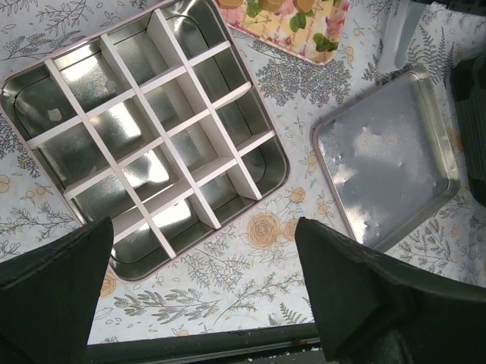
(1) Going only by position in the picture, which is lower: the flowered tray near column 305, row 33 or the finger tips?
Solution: the finger tips
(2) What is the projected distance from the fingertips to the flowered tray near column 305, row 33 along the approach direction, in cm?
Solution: 26.8 cm
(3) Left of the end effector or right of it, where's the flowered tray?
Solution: right
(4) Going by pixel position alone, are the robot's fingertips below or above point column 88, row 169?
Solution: below
